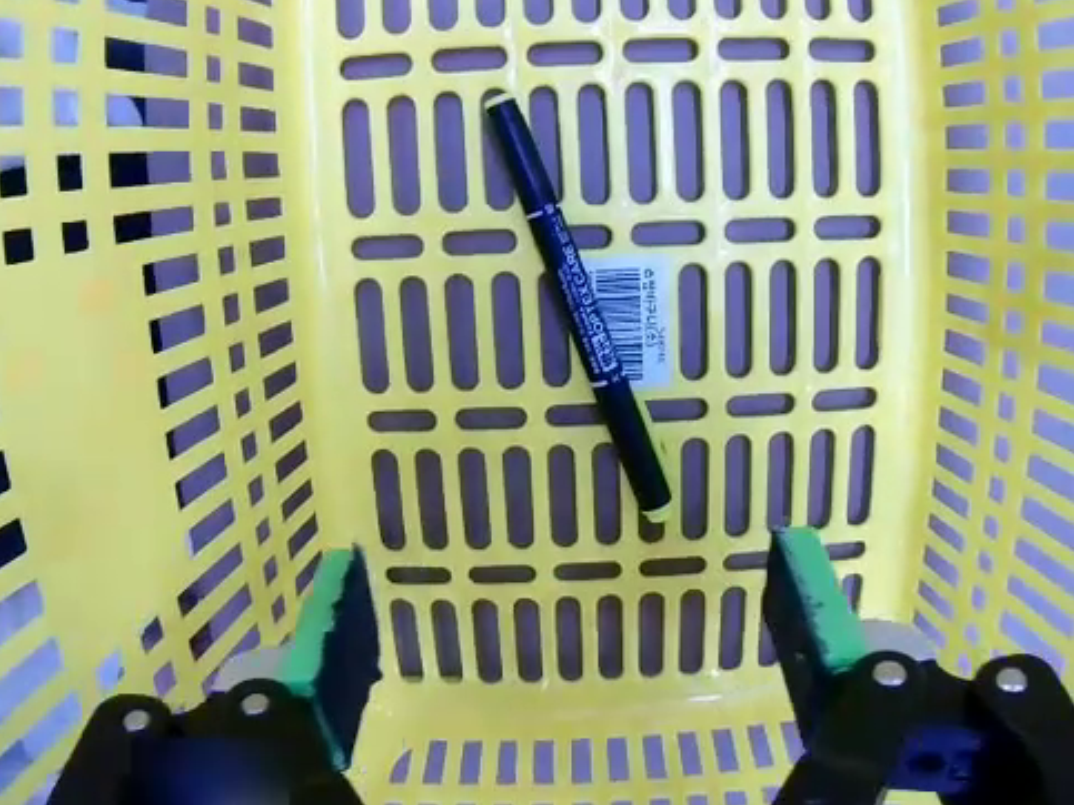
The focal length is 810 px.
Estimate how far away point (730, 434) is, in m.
0.24
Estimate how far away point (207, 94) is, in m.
0.18
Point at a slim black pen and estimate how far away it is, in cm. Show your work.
Pixel: (579, 301)
Opposite edges: (495, 93), (662, 513)
Span in the image = sqrt((662 - 495)^2 + (513 - 93)^2) = 452 px
Physical span: about 13.3 cm
Distance = focal length * physical span / span in the image = 810 * 13.3 / 452 = 23.8 cm
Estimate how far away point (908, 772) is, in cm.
8.5
